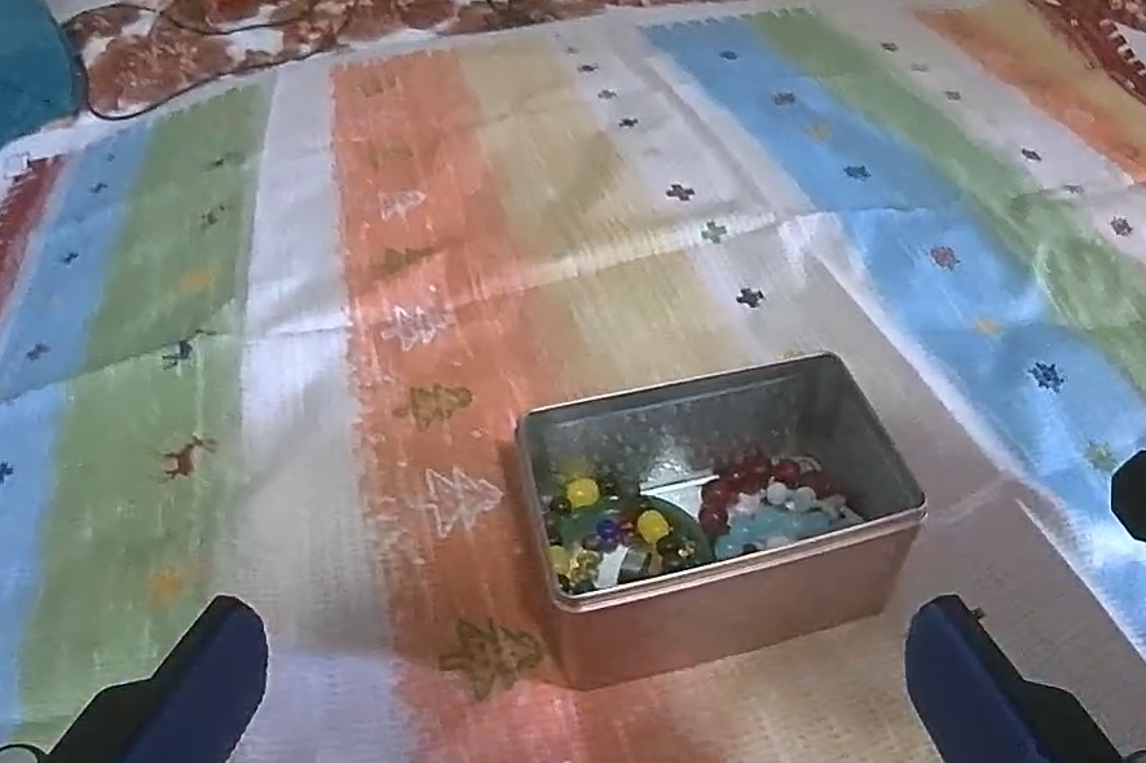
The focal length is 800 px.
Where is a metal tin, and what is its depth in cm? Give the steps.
Pixel: (660, 440)
Endpoints: (695, 379), (755, 647)
Size in the image = √((755 - 695)² + (647 - 379)²) = 275 px
True size ≈ 11.2 cm
Distance from the camera = focal length · true size / size in the image = 800 · 11.2 / 275 = 32.6 cm
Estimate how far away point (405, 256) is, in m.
0.500
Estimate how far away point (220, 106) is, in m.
0.680
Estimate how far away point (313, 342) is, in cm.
44.1
